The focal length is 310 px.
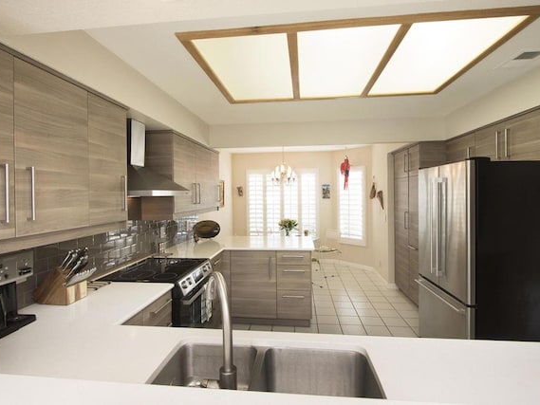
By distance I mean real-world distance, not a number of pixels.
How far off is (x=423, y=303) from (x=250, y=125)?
2.78 meters

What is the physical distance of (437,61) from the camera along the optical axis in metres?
2.27

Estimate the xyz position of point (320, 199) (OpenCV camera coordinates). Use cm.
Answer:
(112, -6, 707)

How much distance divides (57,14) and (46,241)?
949 mm

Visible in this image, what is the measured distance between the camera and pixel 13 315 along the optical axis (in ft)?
5.02

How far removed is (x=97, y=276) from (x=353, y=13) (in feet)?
8.10

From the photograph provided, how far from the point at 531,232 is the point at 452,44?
1362mm

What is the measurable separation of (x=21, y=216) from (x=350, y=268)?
5959 millimetres

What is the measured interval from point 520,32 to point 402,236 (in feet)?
10.4

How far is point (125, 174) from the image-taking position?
2151 millimetres

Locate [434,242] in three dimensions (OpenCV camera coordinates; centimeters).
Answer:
(133, 32, 261)

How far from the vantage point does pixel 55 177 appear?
1.46 metres

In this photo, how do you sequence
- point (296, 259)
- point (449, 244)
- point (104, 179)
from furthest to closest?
1. point (296, 259)
2. point (449, 244)
3. point (104, 179)

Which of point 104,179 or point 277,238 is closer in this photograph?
point 104,179

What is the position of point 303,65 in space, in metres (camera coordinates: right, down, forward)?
(0.24, -0.98, 2.27)

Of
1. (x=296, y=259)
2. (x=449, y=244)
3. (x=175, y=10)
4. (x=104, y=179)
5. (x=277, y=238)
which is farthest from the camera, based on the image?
(x=277, y=238)

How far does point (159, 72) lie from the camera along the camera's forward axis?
7.57 ft

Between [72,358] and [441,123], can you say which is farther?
[441,123]

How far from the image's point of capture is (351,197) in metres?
6.60

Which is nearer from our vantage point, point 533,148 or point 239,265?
point 533,148

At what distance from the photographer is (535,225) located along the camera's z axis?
2188 millimetres

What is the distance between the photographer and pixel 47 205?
1401 mm

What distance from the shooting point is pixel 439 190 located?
8.28ft
